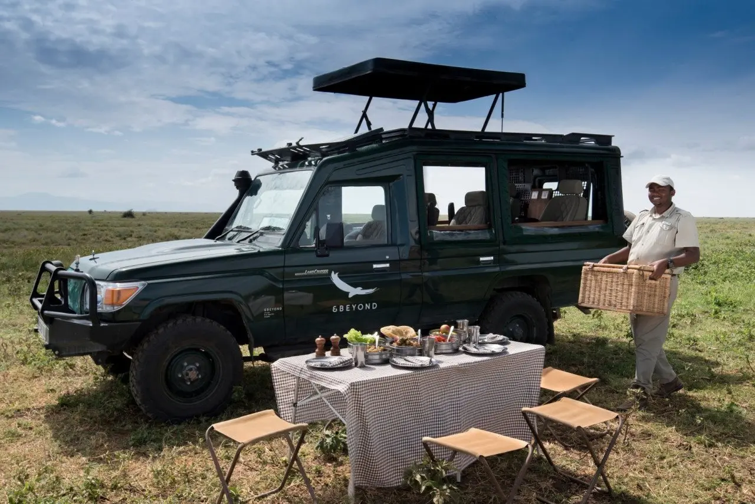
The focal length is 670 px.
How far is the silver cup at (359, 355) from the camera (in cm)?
448.4
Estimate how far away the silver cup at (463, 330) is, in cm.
512.5
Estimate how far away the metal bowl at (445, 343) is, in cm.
484.4
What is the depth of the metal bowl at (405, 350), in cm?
464.1
